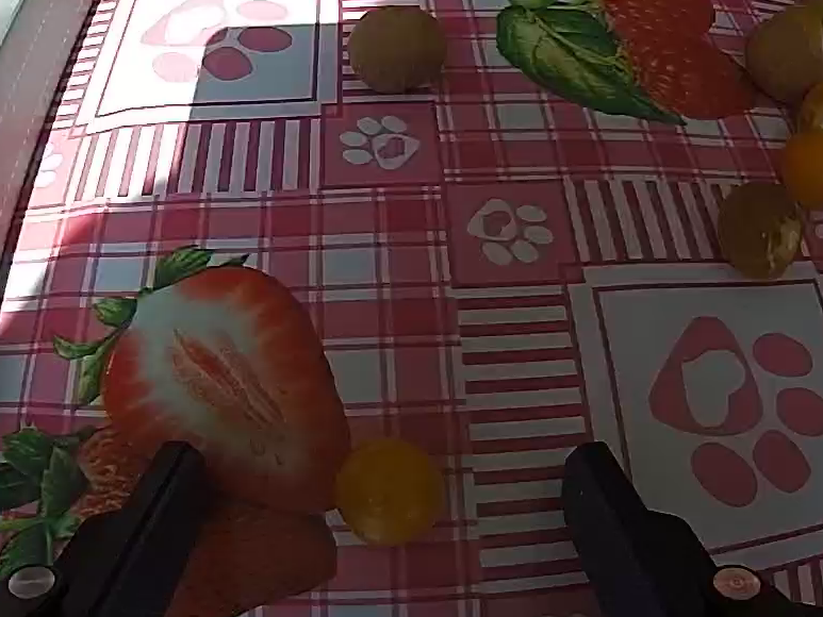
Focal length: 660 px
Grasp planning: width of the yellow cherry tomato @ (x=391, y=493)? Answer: 1.9 cm
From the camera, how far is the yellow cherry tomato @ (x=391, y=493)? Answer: 10.8 cm
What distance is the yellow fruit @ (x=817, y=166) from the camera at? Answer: 14.1 cm
